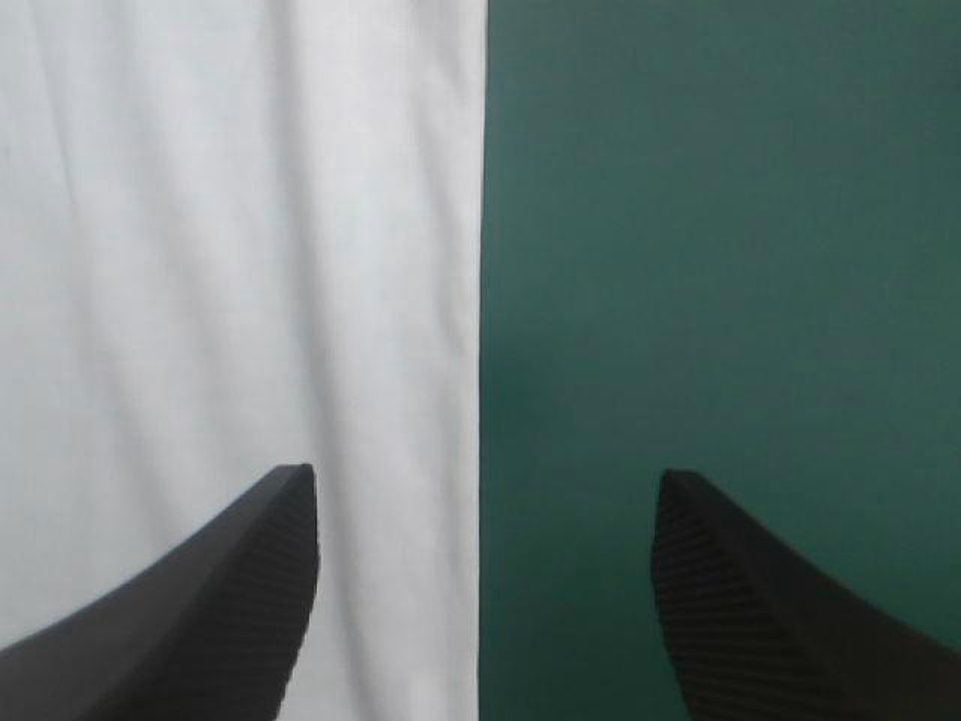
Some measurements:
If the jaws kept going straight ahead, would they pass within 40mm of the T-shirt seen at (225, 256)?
No

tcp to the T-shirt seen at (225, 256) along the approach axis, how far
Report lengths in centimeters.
~12.5cm

